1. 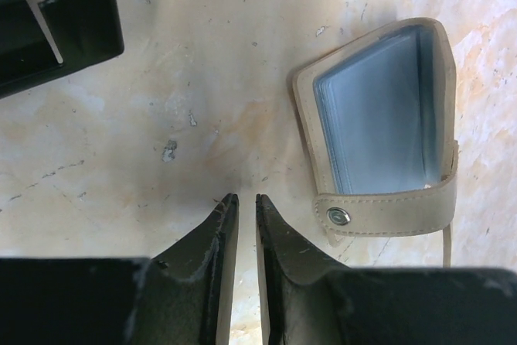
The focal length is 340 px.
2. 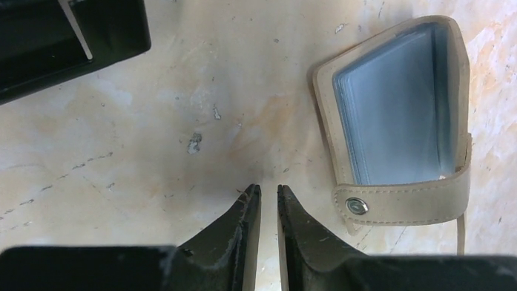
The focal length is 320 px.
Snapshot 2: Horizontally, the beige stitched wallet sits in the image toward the right.
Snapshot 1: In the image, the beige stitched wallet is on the right.
